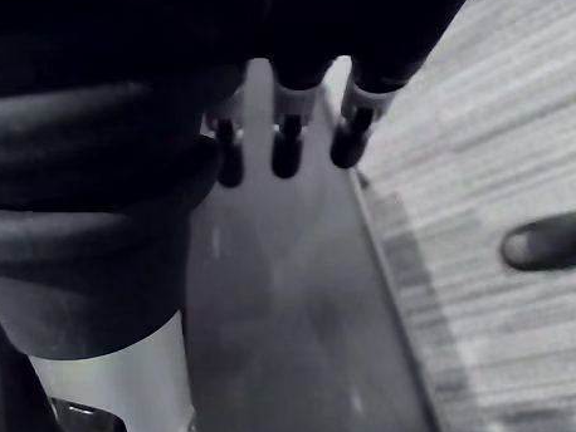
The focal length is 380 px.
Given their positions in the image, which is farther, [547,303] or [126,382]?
[547,303]

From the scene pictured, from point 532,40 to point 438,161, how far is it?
20.4 cm

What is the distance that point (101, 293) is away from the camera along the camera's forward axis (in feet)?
0.21

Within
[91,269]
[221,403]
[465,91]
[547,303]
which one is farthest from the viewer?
[465,91]

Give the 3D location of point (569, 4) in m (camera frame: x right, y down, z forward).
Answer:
(0.385, -0.291, 0.546)

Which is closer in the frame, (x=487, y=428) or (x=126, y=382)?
(x=126, y=382)

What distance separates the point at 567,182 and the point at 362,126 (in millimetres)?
487

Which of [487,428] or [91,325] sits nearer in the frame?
[91,325]

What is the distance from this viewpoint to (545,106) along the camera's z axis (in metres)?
0.54

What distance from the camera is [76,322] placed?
0.06 metres

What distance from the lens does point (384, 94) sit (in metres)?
0.14

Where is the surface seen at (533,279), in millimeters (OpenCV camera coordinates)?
(324, 84, 526)

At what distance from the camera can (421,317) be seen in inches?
23.16

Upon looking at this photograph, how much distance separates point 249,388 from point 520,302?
1.572 feet

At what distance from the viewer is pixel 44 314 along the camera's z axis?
0.205 ft

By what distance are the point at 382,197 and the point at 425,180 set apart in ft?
0.23

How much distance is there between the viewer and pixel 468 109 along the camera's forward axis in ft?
1.94

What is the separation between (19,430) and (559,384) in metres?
0.60

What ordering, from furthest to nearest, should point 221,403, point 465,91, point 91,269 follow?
point 465,91, point 221,403, point 91,269

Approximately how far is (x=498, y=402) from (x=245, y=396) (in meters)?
0.49

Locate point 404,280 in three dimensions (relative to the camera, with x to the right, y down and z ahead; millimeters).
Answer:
(180, 101, 606)

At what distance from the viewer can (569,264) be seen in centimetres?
50.8

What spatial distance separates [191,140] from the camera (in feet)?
0.21
